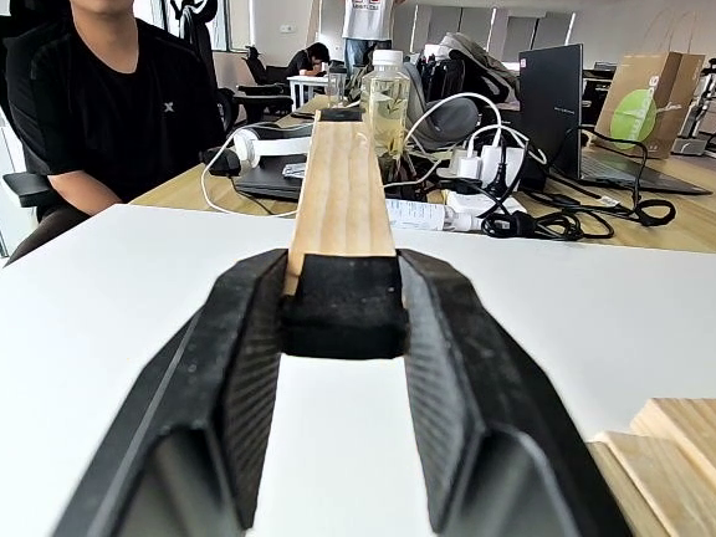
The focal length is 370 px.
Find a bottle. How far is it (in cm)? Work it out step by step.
Position in the image: (385, 86)
Edges: (361, 105), (407, 108)
Apparent span = sqrt((407 - 361)**2 + (108 - 105)**2) = 46 px
Real span ~ 6.4 cm
Depth = focal length * real span / apparent span = 370 * 6.4 / 46 = 51.5 cm
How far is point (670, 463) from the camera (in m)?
0.175
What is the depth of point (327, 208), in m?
0.130
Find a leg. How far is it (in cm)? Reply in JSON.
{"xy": [60, 219], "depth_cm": 81.8}
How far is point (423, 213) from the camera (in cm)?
46.8
